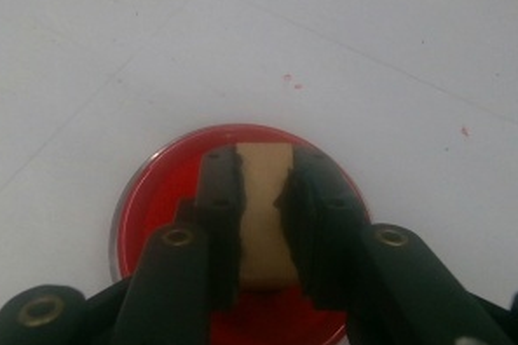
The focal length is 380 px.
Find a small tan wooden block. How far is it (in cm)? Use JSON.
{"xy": [265, 263], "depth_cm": 8.7}
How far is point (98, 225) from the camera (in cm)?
12.5
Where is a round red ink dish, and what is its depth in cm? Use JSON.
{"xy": [274, 337], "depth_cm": 9.8}
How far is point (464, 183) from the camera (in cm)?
14.3
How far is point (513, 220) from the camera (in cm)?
13.7
